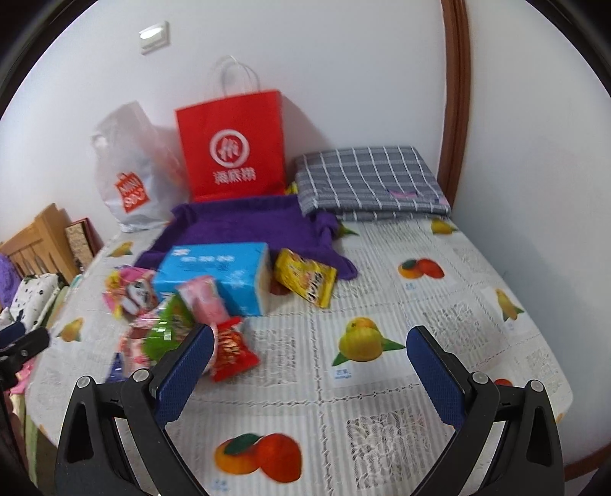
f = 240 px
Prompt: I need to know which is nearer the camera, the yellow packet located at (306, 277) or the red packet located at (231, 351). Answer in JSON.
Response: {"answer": "red packet"}

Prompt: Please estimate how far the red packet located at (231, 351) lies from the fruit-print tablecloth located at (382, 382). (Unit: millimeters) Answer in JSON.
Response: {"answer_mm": 162}

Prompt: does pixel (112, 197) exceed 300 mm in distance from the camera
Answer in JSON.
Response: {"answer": true}

